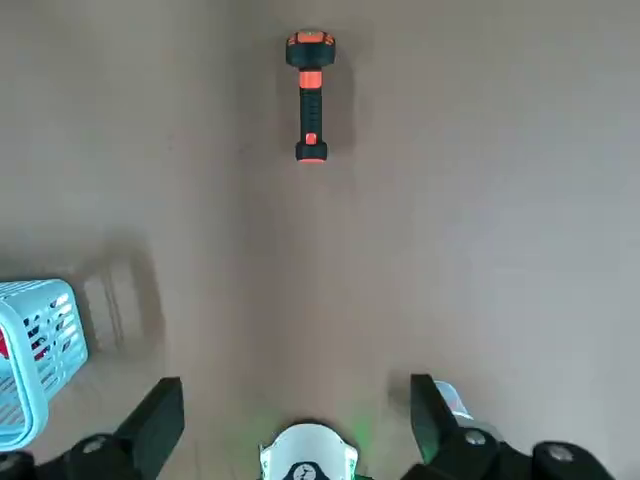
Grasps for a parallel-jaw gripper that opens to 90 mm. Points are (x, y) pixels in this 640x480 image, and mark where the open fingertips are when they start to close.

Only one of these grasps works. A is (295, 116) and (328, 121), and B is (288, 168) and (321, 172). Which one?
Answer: A

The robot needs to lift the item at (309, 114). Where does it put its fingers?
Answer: [[293, 100], [328, 100]]

